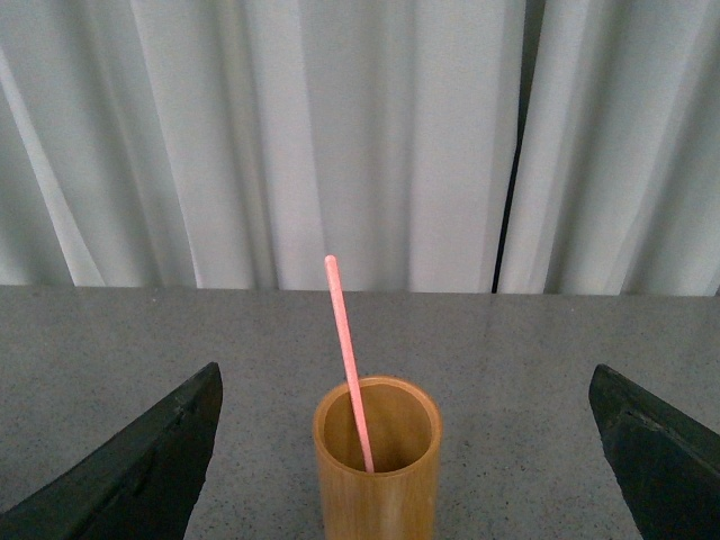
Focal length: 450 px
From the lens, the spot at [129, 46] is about 525 millimeters away.
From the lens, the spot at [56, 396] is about 489 millimeters away.
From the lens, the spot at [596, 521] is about 357 millimeters away.
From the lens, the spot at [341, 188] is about 585 millimeters away.
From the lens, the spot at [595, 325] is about 583 millimeters away.
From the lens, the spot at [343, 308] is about 307 millimeters away.
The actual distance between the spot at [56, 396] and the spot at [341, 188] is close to 408 millimeters.
